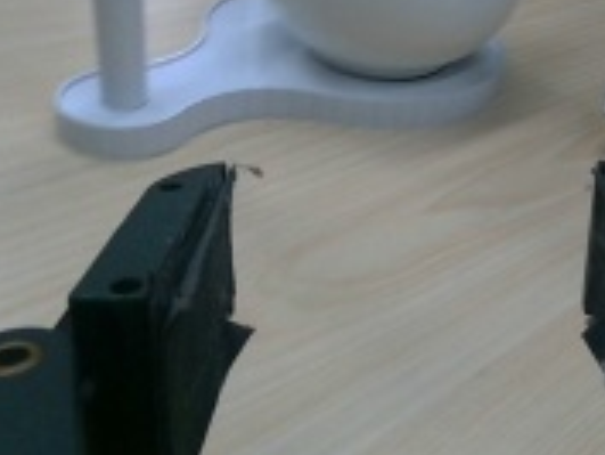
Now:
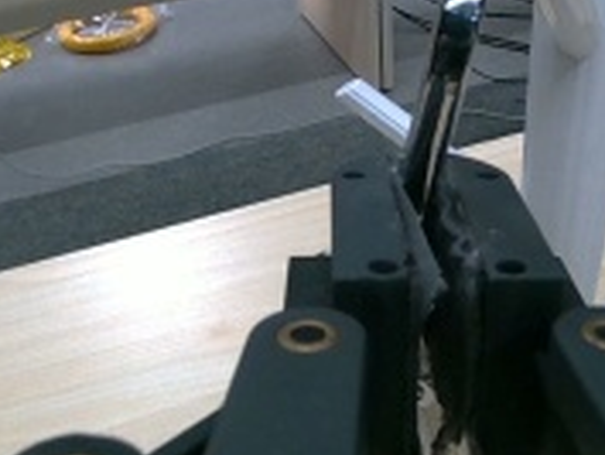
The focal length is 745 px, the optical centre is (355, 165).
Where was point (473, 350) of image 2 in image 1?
on the gripper
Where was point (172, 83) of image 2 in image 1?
out of view
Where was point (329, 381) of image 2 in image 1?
on the gripper
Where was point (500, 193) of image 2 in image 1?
on the gripper
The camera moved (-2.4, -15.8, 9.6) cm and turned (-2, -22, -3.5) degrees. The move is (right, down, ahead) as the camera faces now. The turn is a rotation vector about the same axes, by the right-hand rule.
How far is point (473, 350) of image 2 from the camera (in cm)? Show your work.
Match in image 1: it moves with the camera, so can't triangulate
Estimated depth ≈ 8.1 cm
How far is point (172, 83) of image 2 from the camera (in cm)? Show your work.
Match in image 1: out of view, so can't triangulate
Estimated depth ≈ 190.9 cm
